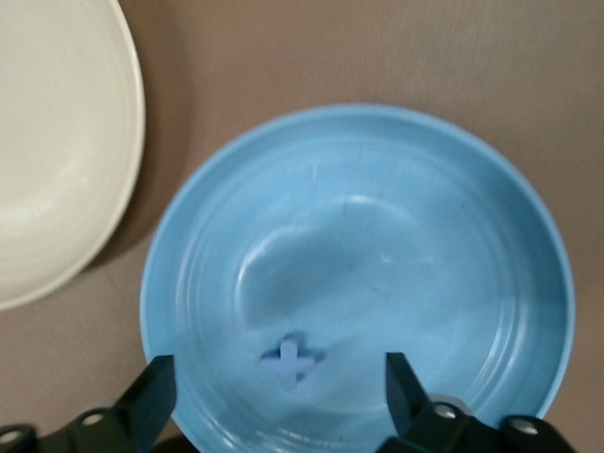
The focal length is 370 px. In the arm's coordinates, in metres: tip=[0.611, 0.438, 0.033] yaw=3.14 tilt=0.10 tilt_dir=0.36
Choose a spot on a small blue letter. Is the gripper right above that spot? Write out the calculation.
Small blue letter: pixel (291, 360)
Going straight down, the gripper lands at: (286, 337)
Error right in the picture ≈ 0.002 m
Error up in the picture ≈ -0.011 m
Picture right, in the arm's axes = (cos(yaw), sin(yaw)) = (cos(3.14), sin(3.14)) = (-1.000, 0.002)
Picture up, in the arm's axes = (-sin(yaw), cos(yaw)) = (-0.002, -1.000)
Move = error right × picture right + error up × picture up = 0.002 × (-1.000, 0.002) + (-0.011) × (-0.002, -1.000) = (-0.002, 0.011) m
Goal = tip + move = (0.611, 0.438) + (-0.002, 0.011) = (0.609, 0.449) m
Length of the move = √((-0.002)² + 0.011²) = 0.011 m
Lined up (within 0.02 m)? 0.011 < 0.02, so yes
